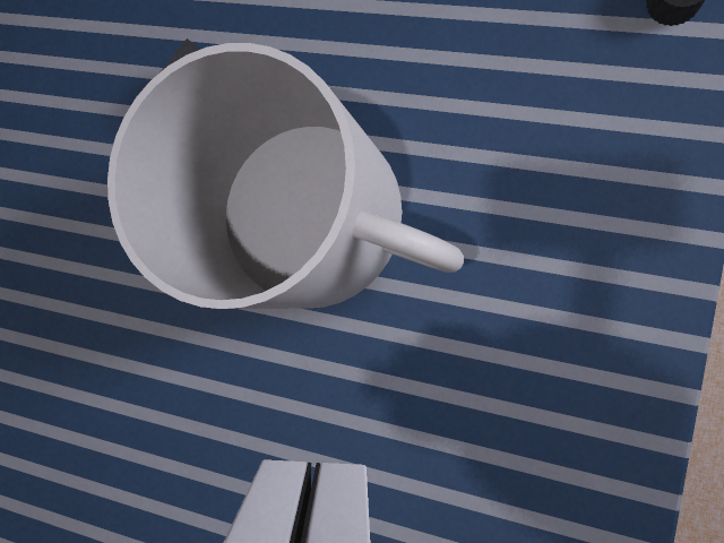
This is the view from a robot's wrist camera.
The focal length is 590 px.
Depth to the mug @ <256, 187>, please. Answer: The mug @ <256, 187> sits about 29.2cm away.
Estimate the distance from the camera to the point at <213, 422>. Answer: 29.4cm.
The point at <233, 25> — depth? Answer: The point at <233, 25> sits about 30.4cm away.
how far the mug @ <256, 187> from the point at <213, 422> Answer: It's about 12.0cm.
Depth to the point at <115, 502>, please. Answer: 30.4cm.
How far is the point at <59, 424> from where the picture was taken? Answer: Estimated at 31.5cm.
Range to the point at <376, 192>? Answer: The camera is 22.2cm from the point at <376, 192>.
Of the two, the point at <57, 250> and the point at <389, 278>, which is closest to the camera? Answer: The point at <389, 278> is nearer.
